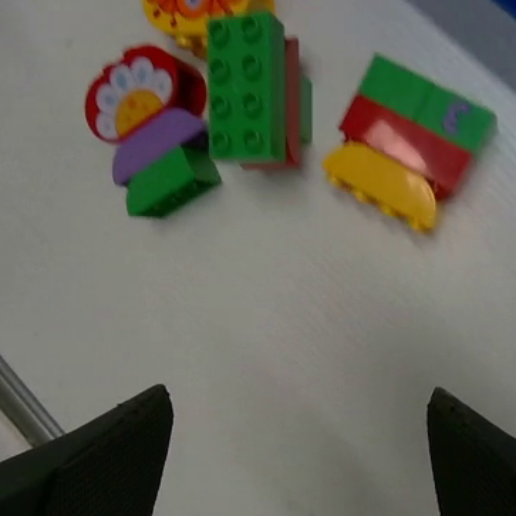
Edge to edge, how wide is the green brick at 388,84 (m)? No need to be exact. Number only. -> 0.02
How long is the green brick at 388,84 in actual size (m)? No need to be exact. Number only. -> 0.03
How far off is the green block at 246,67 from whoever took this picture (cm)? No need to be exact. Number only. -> 25
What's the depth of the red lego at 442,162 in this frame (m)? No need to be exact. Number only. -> 0.25
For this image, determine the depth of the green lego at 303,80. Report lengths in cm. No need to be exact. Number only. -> 29
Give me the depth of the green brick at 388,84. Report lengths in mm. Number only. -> 257
